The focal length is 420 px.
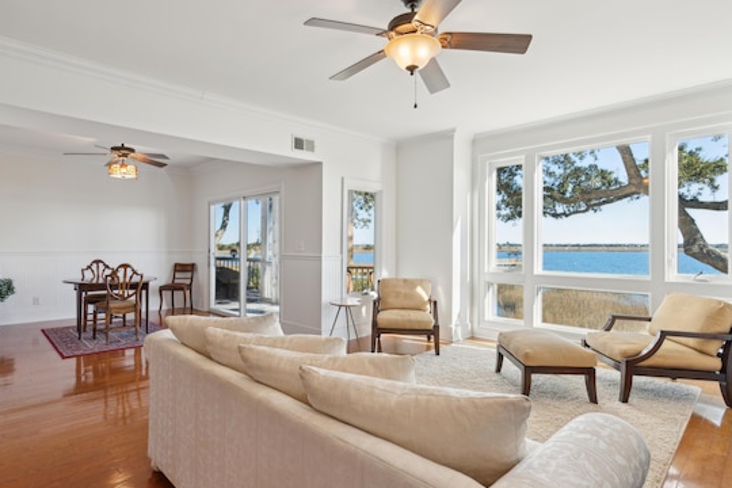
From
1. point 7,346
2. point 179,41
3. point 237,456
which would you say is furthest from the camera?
point 7,346

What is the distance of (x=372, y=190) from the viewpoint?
19.1 ft

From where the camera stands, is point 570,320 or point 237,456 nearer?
point 237,456

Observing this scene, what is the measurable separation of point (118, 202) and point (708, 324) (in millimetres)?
8233

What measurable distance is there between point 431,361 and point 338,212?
221 centimetres

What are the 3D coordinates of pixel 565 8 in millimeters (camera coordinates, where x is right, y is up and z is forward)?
(1266, 1494, 2706)

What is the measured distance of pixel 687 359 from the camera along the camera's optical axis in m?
3.23

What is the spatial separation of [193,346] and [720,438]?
3.35 metres

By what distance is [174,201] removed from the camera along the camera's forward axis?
26.3 ft

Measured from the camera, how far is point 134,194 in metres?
7.50

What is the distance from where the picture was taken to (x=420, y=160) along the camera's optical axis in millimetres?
5828

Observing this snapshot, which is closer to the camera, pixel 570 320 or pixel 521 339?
pixel 521 339

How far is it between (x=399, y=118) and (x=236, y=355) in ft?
12.7

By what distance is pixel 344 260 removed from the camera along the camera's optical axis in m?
5.50

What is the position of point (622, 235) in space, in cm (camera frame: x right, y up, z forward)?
(284, 10, 472)

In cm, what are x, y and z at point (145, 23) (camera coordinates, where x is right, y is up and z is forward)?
(-151, 150, 281)

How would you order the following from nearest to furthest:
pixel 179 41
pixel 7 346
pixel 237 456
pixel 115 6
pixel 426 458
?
pixel 426 458
pixel 237 456
pixel 115 6
pixel 179 41
pixel 7 346

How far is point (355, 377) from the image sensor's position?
127 cm

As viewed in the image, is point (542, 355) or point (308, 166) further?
point (308, 166)

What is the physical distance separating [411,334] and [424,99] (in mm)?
2471

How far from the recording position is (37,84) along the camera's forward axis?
317 centimetres

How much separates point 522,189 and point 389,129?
187 centimetres

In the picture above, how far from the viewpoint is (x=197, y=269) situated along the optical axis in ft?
26.2
